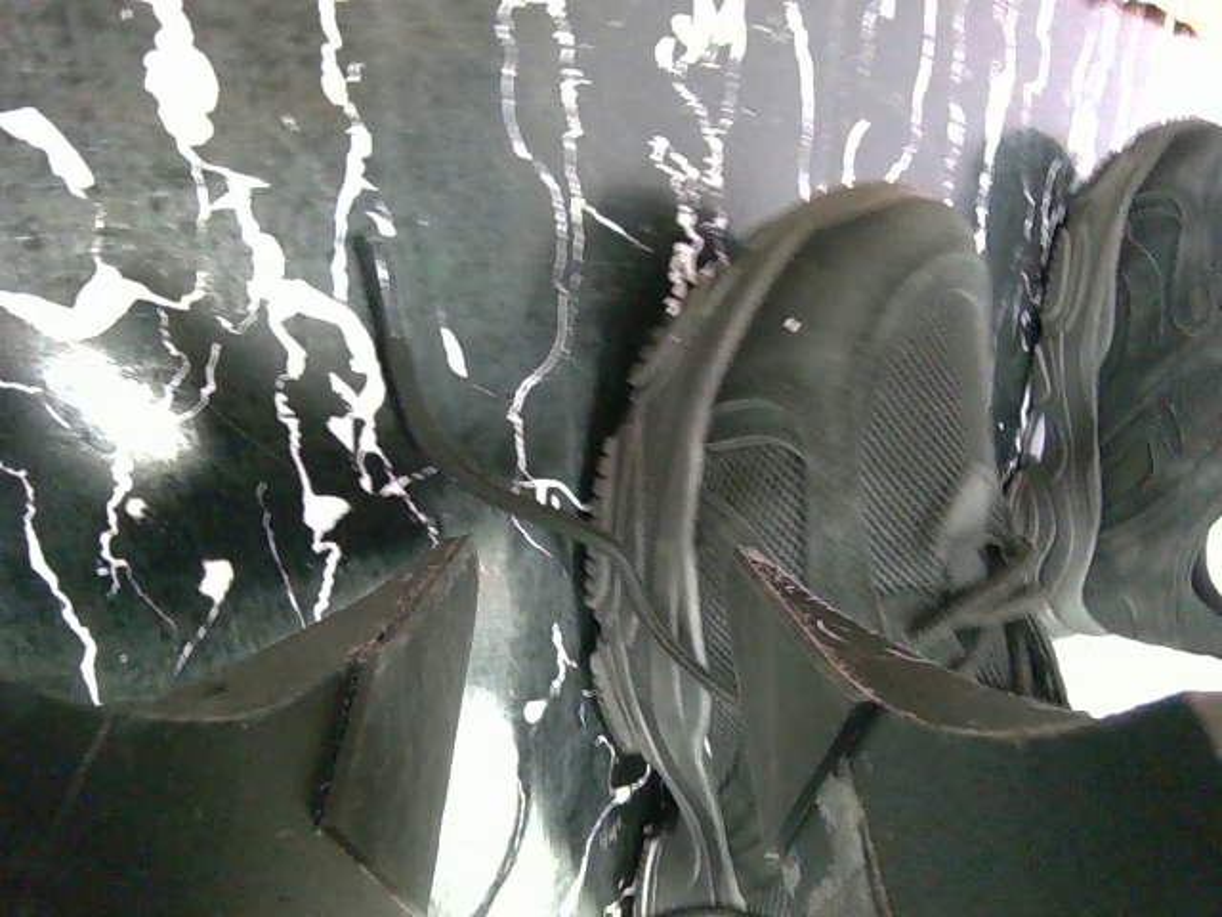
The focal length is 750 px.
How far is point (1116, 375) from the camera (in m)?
0.37
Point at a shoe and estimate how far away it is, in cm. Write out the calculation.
Location: (1117, 488)
Edges: (1116, 155), (1116, 633)
Size in pixels = 633 − 155 = 478 px
True size ≈ 24.7 cm
Distance = focal length × true size / size in pixels = 750 × 24.7 / 478 = 38.8 cm
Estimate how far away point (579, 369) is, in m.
0.17
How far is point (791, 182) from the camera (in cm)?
21.2
